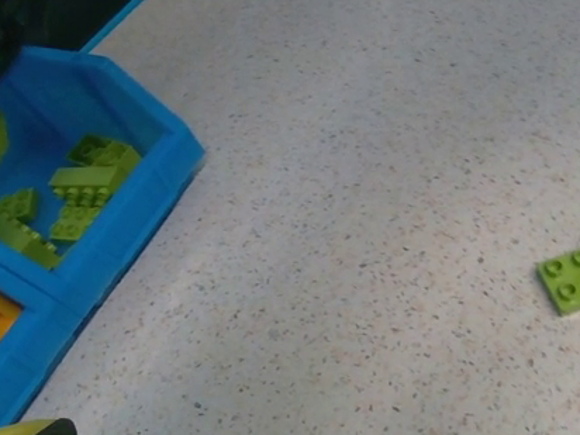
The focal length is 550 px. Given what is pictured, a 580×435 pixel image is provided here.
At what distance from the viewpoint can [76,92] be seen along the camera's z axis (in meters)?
0.448

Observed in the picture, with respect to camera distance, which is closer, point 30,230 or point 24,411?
point 24,411

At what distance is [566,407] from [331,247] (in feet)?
0.574

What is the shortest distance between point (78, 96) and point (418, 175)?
0.275 meters

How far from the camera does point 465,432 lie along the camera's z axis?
27.3 cm

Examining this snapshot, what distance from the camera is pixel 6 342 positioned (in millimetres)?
350

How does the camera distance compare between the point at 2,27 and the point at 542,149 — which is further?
the point at 542,149

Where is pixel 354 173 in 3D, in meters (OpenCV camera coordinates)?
(0.048, -0.032, 0.404)

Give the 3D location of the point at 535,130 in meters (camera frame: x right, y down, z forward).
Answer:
(0.169, -0.060, 0.368)

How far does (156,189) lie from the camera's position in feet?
1.344

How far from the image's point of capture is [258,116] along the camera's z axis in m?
0.482

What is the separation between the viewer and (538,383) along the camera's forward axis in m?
0.273

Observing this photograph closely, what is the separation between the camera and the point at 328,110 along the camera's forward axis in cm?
45.3

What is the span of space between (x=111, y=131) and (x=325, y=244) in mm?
218

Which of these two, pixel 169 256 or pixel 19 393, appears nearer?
pixel 19 393

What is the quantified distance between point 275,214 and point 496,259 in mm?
163

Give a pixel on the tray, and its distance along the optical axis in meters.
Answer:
(125, 237), 0.398 meters

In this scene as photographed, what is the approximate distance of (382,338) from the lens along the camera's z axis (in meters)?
0.321
